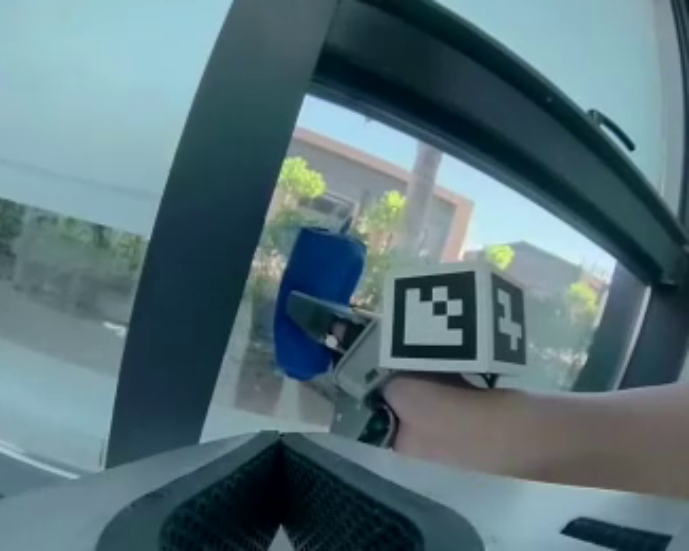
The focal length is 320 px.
### What distance is there between pixel 416,357 and the cloth at 312,291?
13.9 centimetres

### How distant is pixel 306,130 from pixel 276,168?
17.4 centimetres

### Taking pixel 276,168 as the reference, how far behind it is the cloth at 312,291 in depth?
8.6 centimetres

### How far from the camera would you say pixel 56,7 is?
19.4 centimetres

### Report the depth value at pixel 306,130.
36.0 centimetres

### Pixel 416,357 is how far from the camera?
18.8 centimetres

### Report the depth value at pixel 382,371.
20.3 centimetres

### camera to pixel 210,155 distance pls
19.8 centimetres

